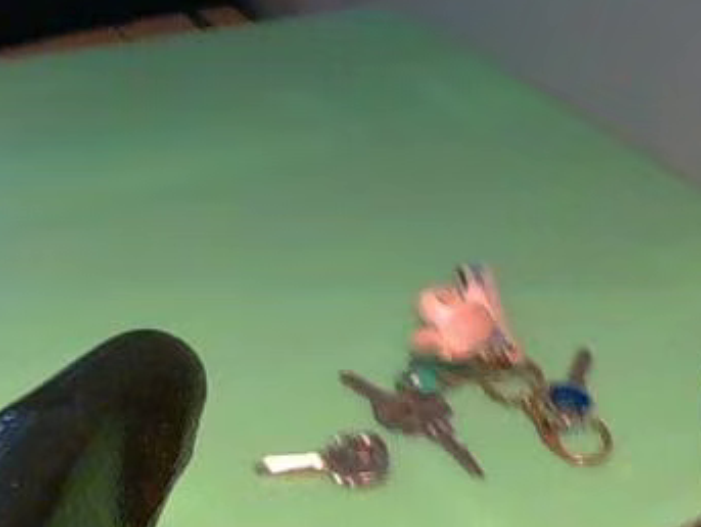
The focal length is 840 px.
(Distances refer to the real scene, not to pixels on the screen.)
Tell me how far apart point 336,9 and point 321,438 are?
25.12 inches

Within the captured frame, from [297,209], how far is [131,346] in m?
0.392

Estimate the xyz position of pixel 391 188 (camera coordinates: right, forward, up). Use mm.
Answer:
(25, 503, 44)

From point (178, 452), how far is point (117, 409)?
0.019m

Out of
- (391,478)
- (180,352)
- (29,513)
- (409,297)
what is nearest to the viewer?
(29,513)

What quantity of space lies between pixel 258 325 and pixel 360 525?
124 millimetres

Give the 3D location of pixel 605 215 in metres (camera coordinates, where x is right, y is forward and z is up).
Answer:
(0.148, 0.476, 0.027)

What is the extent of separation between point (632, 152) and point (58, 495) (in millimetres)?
524

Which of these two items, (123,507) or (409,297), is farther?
(409,297)

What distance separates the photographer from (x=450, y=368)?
36.3 cm

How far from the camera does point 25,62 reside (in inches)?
29.81

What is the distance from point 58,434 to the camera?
7.3 centimetres

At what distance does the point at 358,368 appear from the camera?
367 millimetres

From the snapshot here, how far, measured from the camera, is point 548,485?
12.42 inches

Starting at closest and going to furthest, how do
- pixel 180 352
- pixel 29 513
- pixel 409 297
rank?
pixel 29 513 → pixel 180 352 → pixel 409 297

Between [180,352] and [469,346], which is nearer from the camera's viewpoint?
[180,352]

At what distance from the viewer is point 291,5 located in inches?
38.05

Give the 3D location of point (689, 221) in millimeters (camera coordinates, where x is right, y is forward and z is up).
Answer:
(195, 469, 24)

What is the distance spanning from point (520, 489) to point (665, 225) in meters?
0.218

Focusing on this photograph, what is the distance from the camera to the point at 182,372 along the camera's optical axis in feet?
0.318

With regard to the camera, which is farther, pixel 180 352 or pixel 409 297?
pixel 409 297

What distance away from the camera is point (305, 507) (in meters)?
0.305

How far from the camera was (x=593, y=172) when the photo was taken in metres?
0.517
